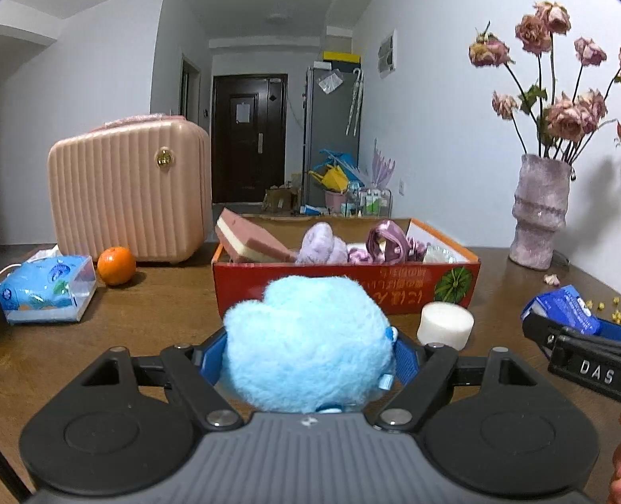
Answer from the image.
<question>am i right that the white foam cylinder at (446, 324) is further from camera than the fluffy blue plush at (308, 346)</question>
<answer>Yes</answer>
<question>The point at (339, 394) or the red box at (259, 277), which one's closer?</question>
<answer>The point at (339, 394)</answer>
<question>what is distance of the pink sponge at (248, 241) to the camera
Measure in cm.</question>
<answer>30.3 centimetres</answer>
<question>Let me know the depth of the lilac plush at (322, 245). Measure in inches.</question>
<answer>14.3 inches</answer>
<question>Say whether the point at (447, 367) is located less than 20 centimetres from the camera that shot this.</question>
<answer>Yes</answer>
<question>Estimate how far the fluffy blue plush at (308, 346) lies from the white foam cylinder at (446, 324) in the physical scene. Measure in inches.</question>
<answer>8.6 inches</answer>
